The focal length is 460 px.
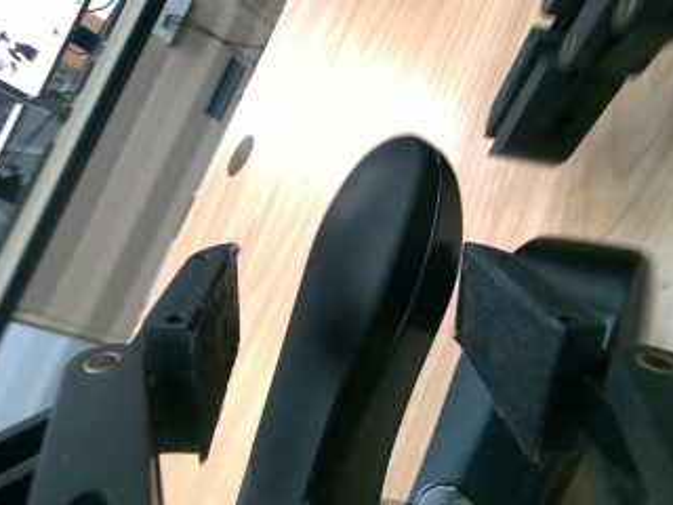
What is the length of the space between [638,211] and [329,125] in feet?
0.786

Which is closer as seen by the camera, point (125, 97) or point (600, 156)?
point (600, 156)

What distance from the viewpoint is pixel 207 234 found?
1.550 ft

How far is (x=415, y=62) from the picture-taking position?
30.4 cm

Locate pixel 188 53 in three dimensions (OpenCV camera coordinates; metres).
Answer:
(-0.482, -0.644, 1.440)

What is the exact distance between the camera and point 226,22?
55.85 inches

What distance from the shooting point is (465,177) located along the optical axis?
23.3 cm

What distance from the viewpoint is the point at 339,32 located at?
0.415 metres

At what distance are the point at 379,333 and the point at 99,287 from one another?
4.891ft

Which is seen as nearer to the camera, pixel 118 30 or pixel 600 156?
pixel 600 156

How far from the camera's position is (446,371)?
199mm

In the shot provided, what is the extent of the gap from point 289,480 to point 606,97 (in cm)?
14.3

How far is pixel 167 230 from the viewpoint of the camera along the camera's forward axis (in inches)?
58.85

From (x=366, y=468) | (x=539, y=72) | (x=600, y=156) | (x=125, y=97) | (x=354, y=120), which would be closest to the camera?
(x=366, y=468)

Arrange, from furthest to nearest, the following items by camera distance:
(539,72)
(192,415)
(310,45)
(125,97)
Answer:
(125,97) → (310,45) → (539,72) → (192,415)

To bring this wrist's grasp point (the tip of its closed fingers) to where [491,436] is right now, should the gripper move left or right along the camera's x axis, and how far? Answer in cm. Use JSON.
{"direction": "right", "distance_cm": 5.1}

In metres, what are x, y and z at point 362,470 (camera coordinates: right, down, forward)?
(0.005, 0.044, 0.093)

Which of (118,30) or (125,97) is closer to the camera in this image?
(118,30)

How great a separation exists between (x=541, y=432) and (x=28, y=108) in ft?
6.343

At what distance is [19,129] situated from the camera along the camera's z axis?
1624mm

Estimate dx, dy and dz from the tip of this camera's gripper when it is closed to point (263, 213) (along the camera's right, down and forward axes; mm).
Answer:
(-64, -41, 274)

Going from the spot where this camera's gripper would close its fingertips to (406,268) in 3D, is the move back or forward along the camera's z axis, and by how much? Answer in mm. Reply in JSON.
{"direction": "back", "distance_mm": 28}

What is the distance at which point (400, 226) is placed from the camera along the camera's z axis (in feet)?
0.281

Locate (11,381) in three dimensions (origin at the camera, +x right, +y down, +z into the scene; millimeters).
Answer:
(-926, 369, 1225)

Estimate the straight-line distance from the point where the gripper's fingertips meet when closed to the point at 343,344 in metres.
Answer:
0.027

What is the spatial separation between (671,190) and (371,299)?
0.438 ft

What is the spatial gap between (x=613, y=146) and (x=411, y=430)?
0.461 ft
